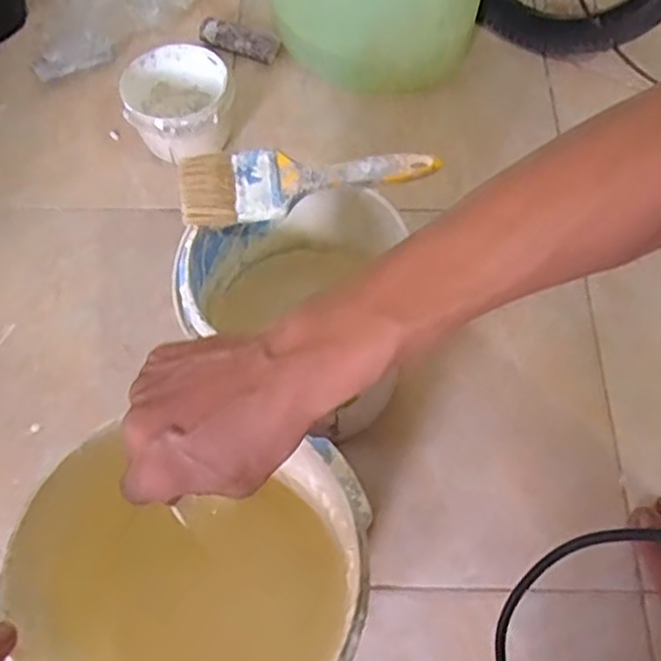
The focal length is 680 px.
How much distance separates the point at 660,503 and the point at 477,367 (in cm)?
19.3

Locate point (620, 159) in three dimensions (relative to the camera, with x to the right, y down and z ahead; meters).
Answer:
(0.124, -0.073, 0.293)

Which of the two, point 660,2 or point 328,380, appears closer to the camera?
point 328,380

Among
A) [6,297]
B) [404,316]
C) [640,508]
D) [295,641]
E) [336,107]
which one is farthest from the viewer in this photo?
[336,107]

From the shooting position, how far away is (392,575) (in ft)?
1.865

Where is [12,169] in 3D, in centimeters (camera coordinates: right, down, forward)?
(-36.1, -18.3, 77.6)

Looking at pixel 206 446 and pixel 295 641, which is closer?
pixel 206 446

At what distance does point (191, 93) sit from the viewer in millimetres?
781

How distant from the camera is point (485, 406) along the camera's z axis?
63.4 cm

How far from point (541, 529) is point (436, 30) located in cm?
51.5

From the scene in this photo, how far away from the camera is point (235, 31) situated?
2.743 ft

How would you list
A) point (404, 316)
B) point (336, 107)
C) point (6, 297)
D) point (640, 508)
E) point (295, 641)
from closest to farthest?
point (404, 316) → point (295, 641) → point (640, 508) → point (6, 297) → point (336, 107)

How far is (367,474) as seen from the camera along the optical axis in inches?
23.59

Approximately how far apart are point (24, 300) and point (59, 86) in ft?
0.994

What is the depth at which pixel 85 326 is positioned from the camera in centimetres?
67.4

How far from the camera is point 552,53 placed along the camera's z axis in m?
0.809

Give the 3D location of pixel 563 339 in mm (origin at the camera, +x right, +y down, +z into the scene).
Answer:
(228, 9, 670)

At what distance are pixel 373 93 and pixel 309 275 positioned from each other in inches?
10.83

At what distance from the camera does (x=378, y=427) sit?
61.7 cm

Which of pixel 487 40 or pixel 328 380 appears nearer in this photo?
pixel 328 380

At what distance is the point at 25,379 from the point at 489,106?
582 mm

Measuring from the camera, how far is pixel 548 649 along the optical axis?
0.529m

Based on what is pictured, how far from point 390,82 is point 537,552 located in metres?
0.523
